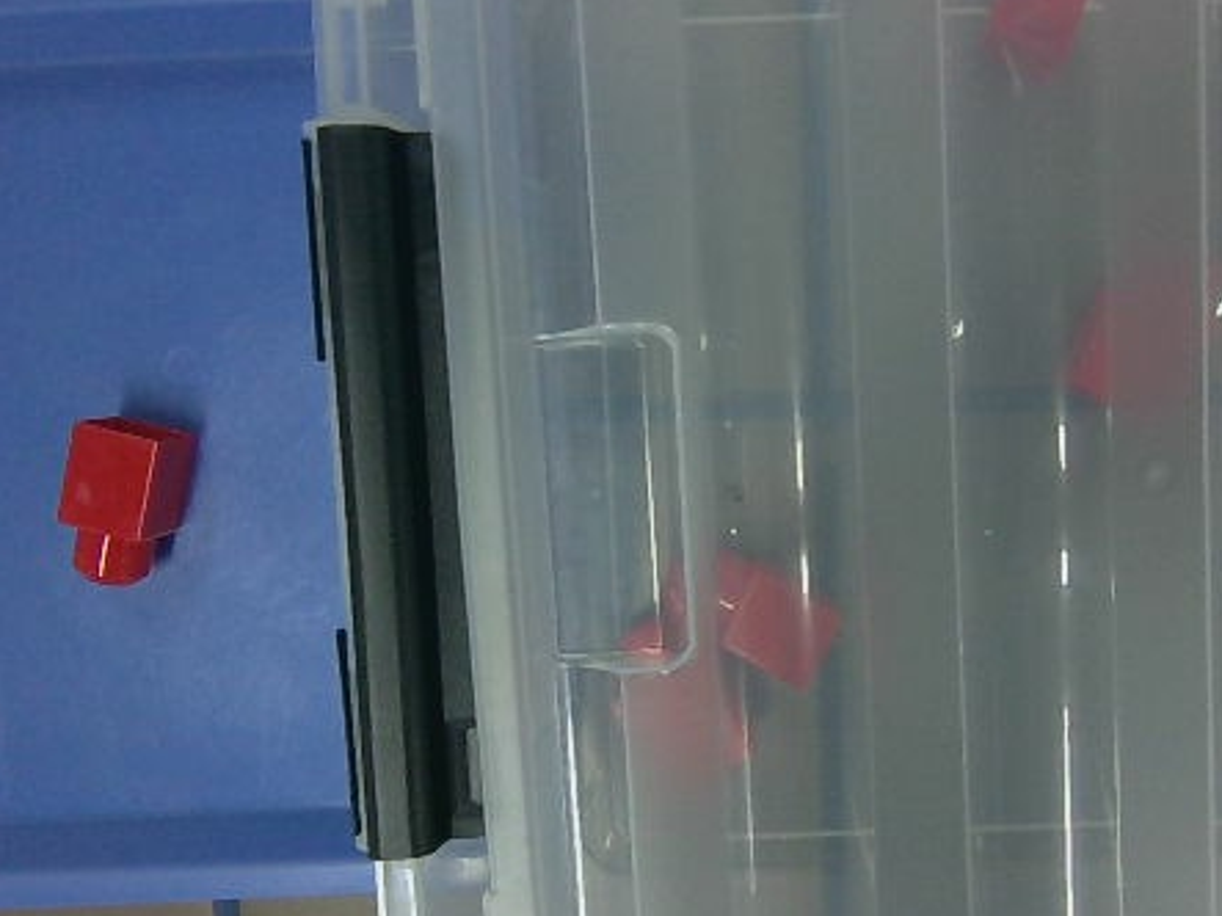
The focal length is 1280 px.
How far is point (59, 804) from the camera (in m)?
0.50
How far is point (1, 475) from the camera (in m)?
0.48
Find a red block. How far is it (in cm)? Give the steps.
Position in the image: (125, 489)
Opposite edges: (108, 582), (137, 422)
Size in pixels = √((137 - 108)² + (582 - 422)²) = 163 px
True size ≈ 6.0 cm
Distance = focal length × true size / size in pixels = 1280 × 6.0 / 163 = 47.1 cm
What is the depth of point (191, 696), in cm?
49.3
